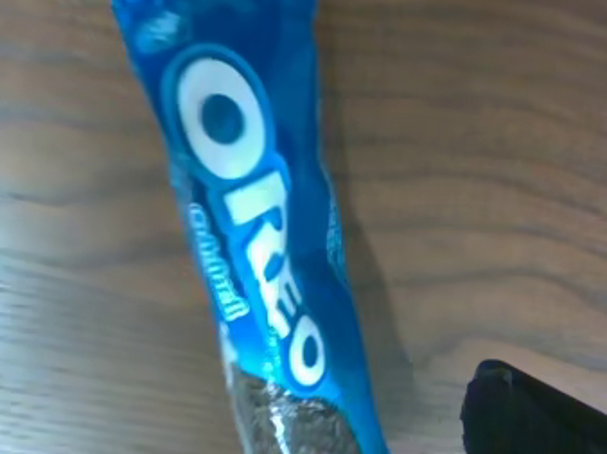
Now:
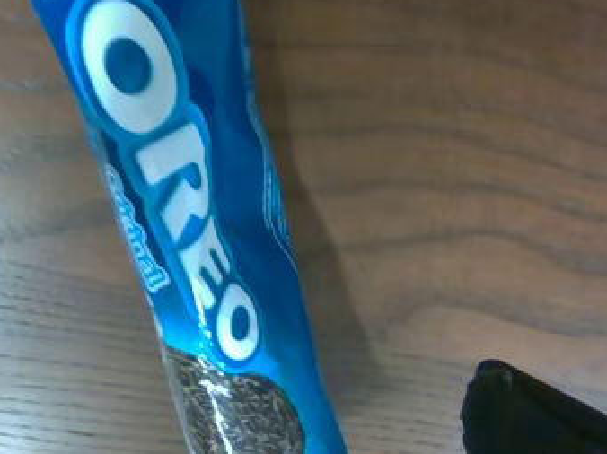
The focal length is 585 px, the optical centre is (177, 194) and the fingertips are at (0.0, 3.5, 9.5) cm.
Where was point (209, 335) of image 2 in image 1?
[282, 361]
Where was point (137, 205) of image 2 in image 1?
[222, 242]
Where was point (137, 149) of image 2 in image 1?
[225, 193]
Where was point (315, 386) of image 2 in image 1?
[370, 411]
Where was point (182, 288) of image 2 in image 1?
[259, 317]
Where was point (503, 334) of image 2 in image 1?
[540, 367]
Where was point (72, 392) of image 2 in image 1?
[137, 409]
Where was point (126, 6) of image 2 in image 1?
[222, 66]
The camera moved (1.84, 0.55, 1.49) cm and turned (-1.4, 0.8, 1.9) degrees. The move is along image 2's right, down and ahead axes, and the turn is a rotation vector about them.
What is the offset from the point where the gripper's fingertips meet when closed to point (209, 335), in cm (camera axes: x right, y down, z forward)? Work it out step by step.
Same point in image 1: (282, 361)
Lens distortion: small
Without the rotation = (282, 361) rotated by (1.4, -0.8, -1.9) degrees = (278, 342)
Parallax in x = 278 - 209 = 69 px
Pixels from centre = 278 - 177 = 101 px
Depth = (focal length · move right - pixels from centre · move ahead) / parallax = (585 · 1.84 - 101 · 1.49) / 69 = (1076.4 - 150.49) / 69 = 925.91 / 69 = 13.4 cm
Right of the camera = (x - centre x) · depth / focal length = (209 - 177) · 13.4 / 585 = 0.7 cm
Down from the camera = (y - centre y) · depth / focal length = (335 - 194) · 13.4 / 585 = 3.2 cm
From the fingertips = (right, down, depth) - fingertips = (0.7, 3.2, 13.4) - (0.0, 3.5, 9.5) = (0.7, -0.3, 3.9) cm
Is that point where the fingertips would close? no
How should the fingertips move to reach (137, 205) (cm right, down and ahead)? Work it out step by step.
Same point in image 1: (222, 242)
Lens distortion: small
Without the rotation = (222, 242) rotated by (1.4, -0.8, -1.9) degrees = (215, 226)
Parallax in x = 215 - 137 = 78 px
Pixels from centre = 215 - 177 = 38 px
Depth = (focal length · move right - pixels from centre · move ahead) / parallax = (585 · 1.84 - 38 · 1.49) / 78 = (1076.4 - 56.62) / 78 = 1019.78 / 78 = 13.1 cm
Right of the camera = (x - centre x) · depth / focal length = (137 - 177) · 13.1 / 585 = -0.9 cm
Down from the camera = (y - centre y) · depth / focal length = (205 - 194) · 13.1 / 585 = 0.2 cm
From the fingertips = (right, down, depth) - fingertips = (-0.9, 0.2, 13.1) - (0.0, 3.5, 9.5) = (-0.9, -3.3, 3.6) cm
Is that point where the fingertips would close? no
